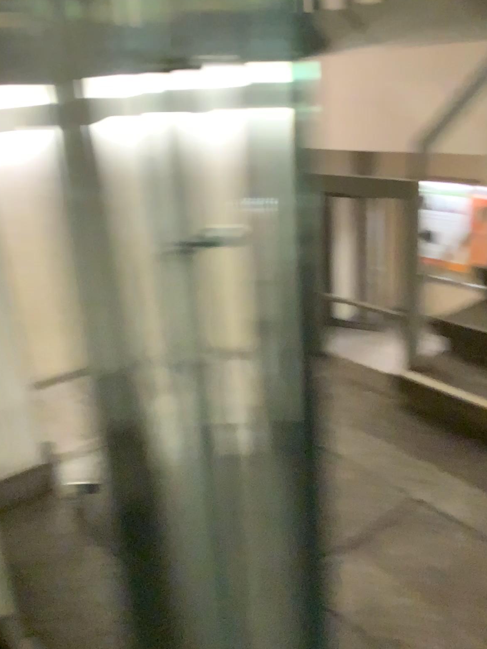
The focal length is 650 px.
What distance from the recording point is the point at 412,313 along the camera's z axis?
2757 millimetres

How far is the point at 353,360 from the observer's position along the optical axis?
10.5ft

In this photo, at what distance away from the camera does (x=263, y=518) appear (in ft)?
7.54

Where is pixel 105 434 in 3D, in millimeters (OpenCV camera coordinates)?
(-587, 468, 2770)

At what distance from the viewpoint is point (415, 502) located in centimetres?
223

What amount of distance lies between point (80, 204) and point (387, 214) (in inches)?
50.8

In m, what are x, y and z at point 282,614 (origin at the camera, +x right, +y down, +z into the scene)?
(0.11, 0.83, 1.88)

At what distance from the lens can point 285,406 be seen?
2.85m

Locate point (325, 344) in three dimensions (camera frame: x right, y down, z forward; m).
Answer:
(0.42, 0.10, 3.34)

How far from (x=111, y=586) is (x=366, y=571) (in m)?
0.77

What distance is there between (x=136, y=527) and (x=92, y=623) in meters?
0.45

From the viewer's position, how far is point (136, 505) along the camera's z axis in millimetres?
2400

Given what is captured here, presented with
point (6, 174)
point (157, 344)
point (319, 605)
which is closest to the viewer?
point (157, 344)

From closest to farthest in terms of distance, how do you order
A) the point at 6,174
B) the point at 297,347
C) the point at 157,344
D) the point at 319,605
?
1. the point at 157,344
2. the point at 319,605
3. the point at 6,174
4. the point at 297,347

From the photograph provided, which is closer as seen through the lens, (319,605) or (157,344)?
(157,344)

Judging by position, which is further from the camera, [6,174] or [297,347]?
[297,347]

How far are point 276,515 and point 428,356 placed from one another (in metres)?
0.98

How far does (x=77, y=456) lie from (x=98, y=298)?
2.17ft

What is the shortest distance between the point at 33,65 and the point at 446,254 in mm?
1697

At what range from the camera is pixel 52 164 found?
7.69 ft

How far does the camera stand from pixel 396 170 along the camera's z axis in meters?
2.76

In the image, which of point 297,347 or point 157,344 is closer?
point 157,344

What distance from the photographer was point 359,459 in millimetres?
2515
